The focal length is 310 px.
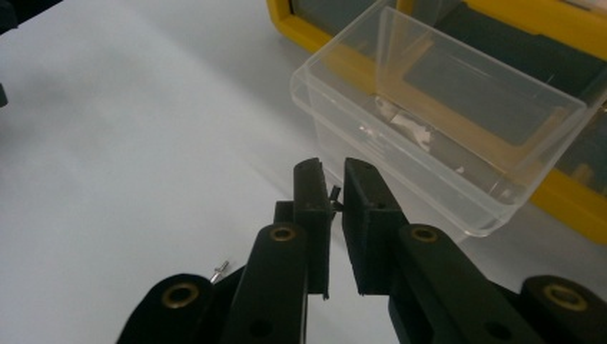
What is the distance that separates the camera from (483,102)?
0.590 feet

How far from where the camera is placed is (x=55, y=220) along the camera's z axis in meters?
0.258

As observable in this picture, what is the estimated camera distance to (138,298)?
222 mm

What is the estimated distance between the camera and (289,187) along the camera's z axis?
0.247 m

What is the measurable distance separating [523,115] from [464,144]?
0.186ft

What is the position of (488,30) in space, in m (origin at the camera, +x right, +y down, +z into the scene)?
(0.105, -0.080, 0.175)

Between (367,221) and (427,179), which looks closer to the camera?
(367,221)

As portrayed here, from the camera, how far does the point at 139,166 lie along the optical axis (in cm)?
27.2

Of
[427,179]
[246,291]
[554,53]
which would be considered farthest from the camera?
[554,53]

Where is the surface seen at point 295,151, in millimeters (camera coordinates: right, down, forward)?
(-6, -17, 261)

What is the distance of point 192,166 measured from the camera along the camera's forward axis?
26.6cm

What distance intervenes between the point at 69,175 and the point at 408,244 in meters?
0.313

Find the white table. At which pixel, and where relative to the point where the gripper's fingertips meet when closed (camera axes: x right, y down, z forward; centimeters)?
(130, 144), offset (-16.7, -3.2, 17.2)

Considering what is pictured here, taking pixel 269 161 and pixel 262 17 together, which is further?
pixel 262 17

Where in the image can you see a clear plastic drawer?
(401, 152)

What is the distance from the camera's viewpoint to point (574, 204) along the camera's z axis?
0.192 metres

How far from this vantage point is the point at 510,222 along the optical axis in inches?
8.45

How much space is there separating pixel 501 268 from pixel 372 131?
5.56 inches

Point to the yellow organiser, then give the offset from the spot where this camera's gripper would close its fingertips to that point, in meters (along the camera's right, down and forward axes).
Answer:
[566,195], offset (0.157, 0.009, 0.082)

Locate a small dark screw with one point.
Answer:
(332, 195)

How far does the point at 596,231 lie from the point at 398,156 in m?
0.157
